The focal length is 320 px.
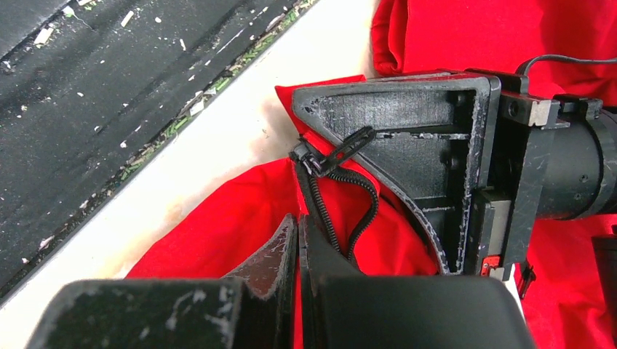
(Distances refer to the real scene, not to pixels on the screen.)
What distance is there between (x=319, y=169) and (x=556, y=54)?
23.9cm

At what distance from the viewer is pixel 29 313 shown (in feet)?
0.506

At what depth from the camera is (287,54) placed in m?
0.180

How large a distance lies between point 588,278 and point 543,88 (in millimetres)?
159

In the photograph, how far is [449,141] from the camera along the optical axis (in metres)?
0.139

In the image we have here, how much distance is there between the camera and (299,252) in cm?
9.9

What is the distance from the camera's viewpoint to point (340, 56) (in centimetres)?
19.5

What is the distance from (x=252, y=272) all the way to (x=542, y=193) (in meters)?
0.136

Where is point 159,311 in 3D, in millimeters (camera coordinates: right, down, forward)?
(-15, 14, 31)

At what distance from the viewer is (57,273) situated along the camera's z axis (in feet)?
0.508

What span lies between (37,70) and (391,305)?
16.3 centimetres

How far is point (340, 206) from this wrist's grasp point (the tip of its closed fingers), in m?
0.025

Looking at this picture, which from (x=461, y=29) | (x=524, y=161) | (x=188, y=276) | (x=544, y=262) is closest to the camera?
(x=524, y=161)

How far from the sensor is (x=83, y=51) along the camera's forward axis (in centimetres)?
13.3

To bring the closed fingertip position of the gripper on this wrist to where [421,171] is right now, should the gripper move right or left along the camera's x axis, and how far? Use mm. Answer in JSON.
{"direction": "right", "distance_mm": 56}

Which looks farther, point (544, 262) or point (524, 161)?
point (544, 262)

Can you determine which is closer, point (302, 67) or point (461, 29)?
point (302, 67)

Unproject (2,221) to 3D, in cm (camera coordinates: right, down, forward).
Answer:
(-13.5, 2.0, 13.7)

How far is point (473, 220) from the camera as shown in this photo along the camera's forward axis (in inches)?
5.54

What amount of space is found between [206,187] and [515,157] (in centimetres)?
15.3

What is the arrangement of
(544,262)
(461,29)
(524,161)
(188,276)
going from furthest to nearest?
(544,262)
(461,29)
(188,276)
(524,161)

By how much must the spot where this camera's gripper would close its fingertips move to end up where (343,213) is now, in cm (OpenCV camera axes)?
(2.2, -0.1, 1.4)

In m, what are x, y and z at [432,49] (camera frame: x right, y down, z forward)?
(0.077, -0.079, 0.194)

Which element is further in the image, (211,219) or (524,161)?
(211,219)

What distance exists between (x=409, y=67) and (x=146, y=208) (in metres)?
0.165

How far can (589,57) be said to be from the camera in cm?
25.4

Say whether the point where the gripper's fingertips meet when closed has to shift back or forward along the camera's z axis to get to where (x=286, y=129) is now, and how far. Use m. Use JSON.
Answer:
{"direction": "forward", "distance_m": 0.043}
